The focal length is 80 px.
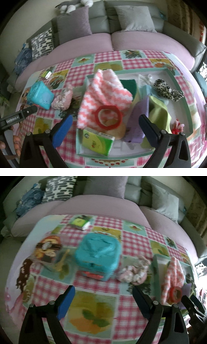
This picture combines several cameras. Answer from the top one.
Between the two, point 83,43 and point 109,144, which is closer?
point 109,144

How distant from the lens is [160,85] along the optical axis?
0.167m

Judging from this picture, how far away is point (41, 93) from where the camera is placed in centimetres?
20.2

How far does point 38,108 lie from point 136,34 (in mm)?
851

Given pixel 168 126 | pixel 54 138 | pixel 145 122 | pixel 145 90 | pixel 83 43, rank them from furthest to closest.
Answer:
pixel 83 43, pixel 145 90, pixel 168 126, pixel 145 122, pixel 54 138

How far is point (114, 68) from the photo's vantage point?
0.301m

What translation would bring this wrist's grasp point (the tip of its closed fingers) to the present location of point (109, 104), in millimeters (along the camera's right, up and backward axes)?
(8, 7, -43)

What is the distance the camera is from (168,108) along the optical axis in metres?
0.165

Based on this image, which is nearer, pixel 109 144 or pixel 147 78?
pixel 109 144

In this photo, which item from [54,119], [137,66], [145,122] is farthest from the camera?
[137,66]

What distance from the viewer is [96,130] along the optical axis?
0.167 metres

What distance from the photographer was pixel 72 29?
23.75 inches

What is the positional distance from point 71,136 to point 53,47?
1145 millimetres

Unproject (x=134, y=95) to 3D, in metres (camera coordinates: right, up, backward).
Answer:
(0.071, -0.011, -0.182)

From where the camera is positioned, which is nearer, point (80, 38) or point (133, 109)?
point (133, 109)

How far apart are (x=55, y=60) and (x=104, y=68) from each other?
457mm

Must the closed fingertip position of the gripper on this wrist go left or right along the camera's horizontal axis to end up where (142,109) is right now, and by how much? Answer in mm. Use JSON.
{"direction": "right", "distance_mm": 73}

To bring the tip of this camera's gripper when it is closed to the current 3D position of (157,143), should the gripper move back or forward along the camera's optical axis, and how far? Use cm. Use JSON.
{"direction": "back", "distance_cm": 7.7}

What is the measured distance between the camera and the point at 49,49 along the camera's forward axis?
0.749 metres

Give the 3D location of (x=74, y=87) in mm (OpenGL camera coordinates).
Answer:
(-114, 12, -277)

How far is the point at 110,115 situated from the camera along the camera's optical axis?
17.8cm

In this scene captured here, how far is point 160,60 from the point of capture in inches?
11.21

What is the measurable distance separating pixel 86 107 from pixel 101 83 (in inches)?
2.57

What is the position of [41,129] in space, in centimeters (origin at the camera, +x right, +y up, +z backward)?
(-23.0, -13.8, -19.7)

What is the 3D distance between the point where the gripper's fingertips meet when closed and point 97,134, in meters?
0.052

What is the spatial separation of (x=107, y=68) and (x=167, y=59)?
1.019 feet

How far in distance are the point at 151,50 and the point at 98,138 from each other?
499 millimetres
